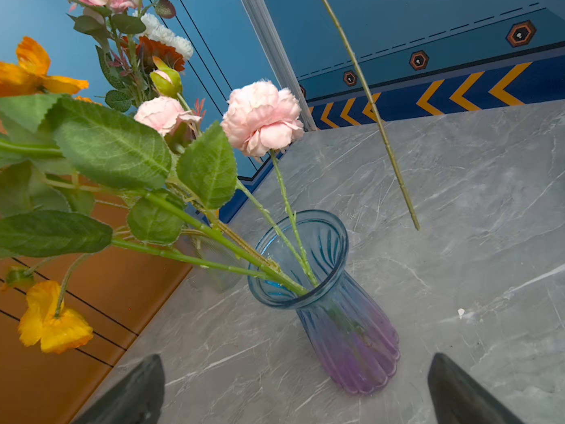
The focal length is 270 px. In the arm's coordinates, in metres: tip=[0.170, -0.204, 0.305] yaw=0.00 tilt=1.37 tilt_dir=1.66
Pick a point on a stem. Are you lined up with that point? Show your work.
Stem: at (416, 227)
Spot straight below the gripper: below the image
Gap right in the image ≈ 0.099 m
Gap up in the image ≈ 0.293 m
Image right, in the arm's axes = (cos(yaw), sin(yaw)) = (cos(0.00), sin(0.00)) = (1.000, 0.000)
Image up, in the arm's axes = (-sin(yaw), cos(yaw)) = (0.000, 1.000)
Move = gap right × image right + gap up × image up = 0.099 × (1.000, 0.000) + 0.293 × (0.000, 1.000) = (0.099, 0.293) m
Goal = tip + move = (0.170, -0.204) + (0.099, 0.293) = (0.269, 0.089) m
Distance to move = √(0.099² + 0.293²) = 0.309 m
Lined up (within 0.02 m)? 0.309 ≥ 0.02, so no
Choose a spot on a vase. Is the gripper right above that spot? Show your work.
Vase: at (351, 332)
Spot straight below the gripper: below the image
Gap right in the image ≈ -0.018 m
Gap up in the image ≈ 0.105 m
Image right, in the arm's axes = (cos(yaw), sin(yaw)) = (cos(0.00), sin(0.00)) = (1.000, 0.000)
Image up, in the arm's axes = (-sin(yaw), cos(yaw)) = (0.000, 1.000)
Move = gap right × image right + gap up × image up = -0.018 × (1.000, 0.000) + 0.105 × (0.000, 1.000) = (-0.018, 0.105) m
Goal = tip + move = (0.170, -0.204) + (-0.018, 0.105) = (0.152, -0.099) m
Distance to move = √((-0.018)² + 0.105²) = 0.107 m
Lined up (within 0.02 m)? 0.107 ≥ 0.02, so no
